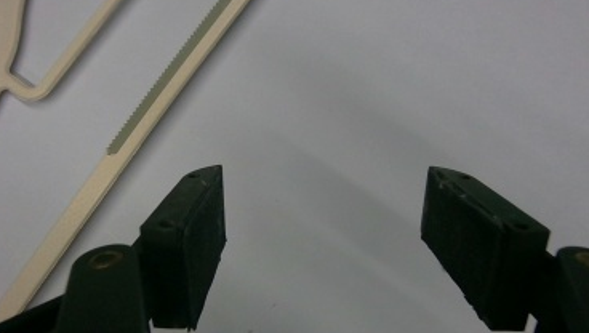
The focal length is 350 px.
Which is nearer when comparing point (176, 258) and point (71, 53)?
point (176, 258)

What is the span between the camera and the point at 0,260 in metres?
0.17

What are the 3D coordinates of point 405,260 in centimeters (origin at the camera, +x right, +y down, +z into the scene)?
(5.6, 4.7, 17.5)

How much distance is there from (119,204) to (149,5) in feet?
0.35

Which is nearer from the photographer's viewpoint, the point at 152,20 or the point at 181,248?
the point at 181,248

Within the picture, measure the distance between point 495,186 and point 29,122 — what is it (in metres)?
0.24

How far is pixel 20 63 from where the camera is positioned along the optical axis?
184mm

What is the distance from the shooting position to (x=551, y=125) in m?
0.18

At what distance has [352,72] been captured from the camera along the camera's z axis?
0.19 meters

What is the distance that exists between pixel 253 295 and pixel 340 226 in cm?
5.5

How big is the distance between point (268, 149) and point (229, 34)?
6.6 cm

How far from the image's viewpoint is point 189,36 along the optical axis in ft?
0.61

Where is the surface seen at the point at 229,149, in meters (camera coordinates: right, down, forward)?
(-0.033, -0.009, 0.180)

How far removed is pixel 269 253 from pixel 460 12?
0.17 m

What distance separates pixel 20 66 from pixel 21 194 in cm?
6.8

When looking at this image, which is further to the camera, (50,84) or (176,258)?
(50,84)

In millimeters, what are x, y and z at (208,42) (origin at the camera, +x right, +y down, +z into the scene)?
(-46, -67, 187)

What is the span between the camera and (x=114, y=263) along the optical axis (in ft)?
0.21

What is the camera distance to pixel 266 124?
0.598 feet

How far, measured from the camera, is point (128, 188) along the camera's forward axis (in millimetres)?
178

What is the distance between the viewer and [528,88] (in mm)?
186
